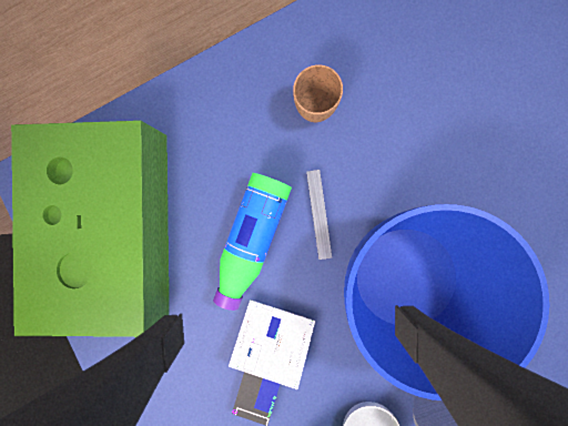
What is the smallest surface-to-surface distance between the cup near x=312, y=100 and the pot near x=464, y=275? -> around 122 mm
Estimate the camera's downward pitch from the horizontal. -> around 87°
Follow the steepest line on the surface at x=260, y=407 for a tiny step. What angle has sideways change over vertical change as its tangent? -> around 90°
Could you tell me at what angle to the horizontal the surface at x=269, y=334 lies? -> around 17°
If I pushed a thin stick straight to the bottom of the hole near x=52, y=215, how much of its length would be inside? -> around 7 mm
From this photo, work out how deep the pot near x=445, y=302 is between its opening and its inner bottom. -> around 92 mm
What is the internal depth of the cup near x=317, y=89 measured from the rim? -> around 42 mm
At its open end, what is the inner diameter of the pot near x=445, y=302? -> around 153 mm
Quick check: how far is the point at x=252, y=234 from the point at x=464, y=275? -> around 236 mm
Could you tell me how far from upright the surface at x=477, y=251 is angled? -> around 16°
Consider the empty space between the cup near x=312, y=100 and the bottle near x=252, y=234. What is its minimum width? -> around 76 mm
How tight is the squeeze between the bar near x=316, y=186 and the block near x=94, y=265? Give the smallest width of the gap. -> around 168 mm
